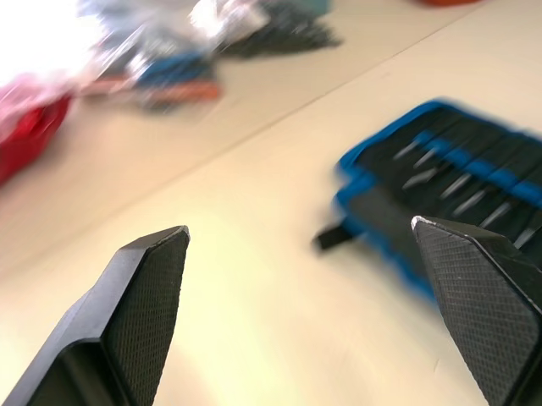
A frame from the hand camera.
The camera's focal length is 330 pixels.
Q1. Say the depth of the spot at [326, 218]. Report lengths in inches. Just the number.
A1. 8.7

Q2. If I'm looking through this camera, how far away is the spot at [421, 197], in inches? Just the number.
A2. 8.7

Q3. Given 4 inches, is the spot at [322, 181] nearer the camera than that? (yes/no)
A3. No.

